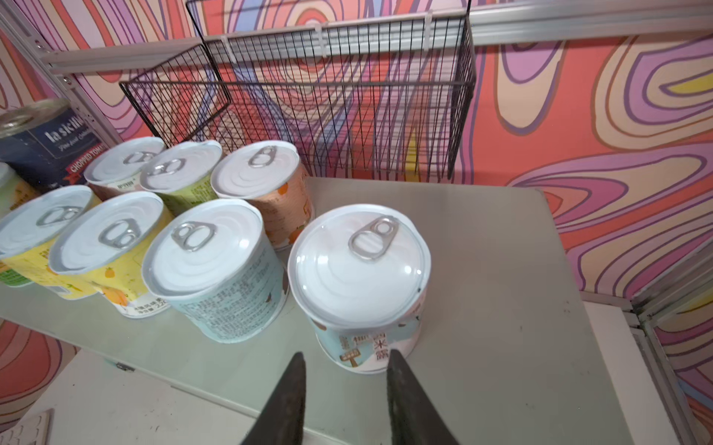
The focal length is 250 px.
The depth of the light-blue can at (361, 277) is 12.4 centimeters.
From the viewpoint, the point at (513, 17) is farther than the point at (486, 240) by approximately 5.9 centimeters.
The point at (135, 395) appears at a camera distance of 49.9 centimeters.
